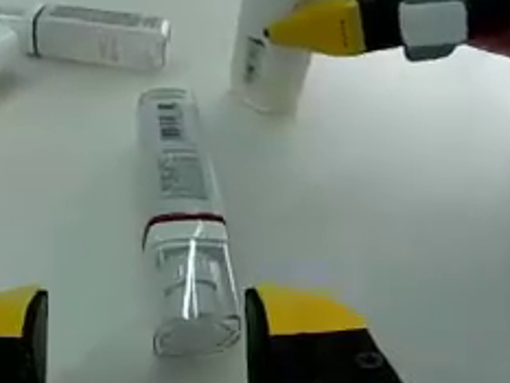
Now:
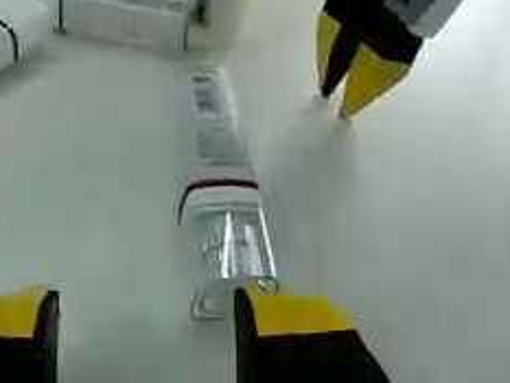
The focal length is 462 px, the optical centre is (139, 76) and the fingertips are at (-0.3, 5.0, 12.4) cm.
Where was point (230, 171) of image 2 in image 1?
[194, 205]
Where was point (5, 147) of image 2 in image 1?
out of view
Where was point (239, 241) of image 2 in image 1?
[202, 280]
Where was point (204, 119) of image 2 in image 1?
[169, 148]
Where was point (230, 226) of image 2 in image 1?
[193, 263]
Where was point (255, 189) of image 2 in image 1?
[220, 222]
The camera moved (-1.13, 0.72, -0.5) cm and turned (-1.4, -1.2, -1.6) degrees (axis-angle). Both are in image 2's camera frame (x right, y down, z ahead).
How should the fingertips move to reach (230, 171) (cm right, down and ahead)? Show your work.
Match in image 1: (194, 205)
Lens distortion: small
With the camera's turn undone = (194, 205) rotated by (1.4, 1.2, 1.6) degrees = (200, 195)
Shift in x = 200 − 230 = -30 px
Pixels from centre = 200 − 139 = 61 px
Depth = (focal length × move right − pixels from centre × move ahead) / shift = (462 × (-1.13) − 61 × (-0.5)) / (-30) = (-522.06 − (-30.5)) / (-30) = -491.56 / (-30) = 16.4 cm
Right of the camera = (x − centre x) × depth / focal length = (230 − 139) × 16.4 / 462 = 3.2 cm
Down from the camera = (y − centre y) × depth / focal length = (171 − 76) × 16.4 / 462 = 3.4 cm
From the fingertips = (right, down, depth) − fingertips = (3.2, 3.4, 16.4) − (-0.3, 5.0, 12.4) = (3.5, -1.6, 4.0) cm
Would the fingertips close on that exact spot? no
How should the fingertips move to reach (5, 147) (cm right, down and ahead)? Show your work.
Match in image 1: out of view, so can't triangulate
Depth by eye ≈ 20.2 cm
Right of the camera ≈ -6.1 cm
Down from the camera ≈ 3.2 cm
From the fingertips = (right, down, depth) − fingertips = (-6.1, 3.2, 20.2) − (-0.3, 5.0, 12.4) = (-5.8, -1.8, 7.8) cm
Would the fingertips close on that exact spot? no
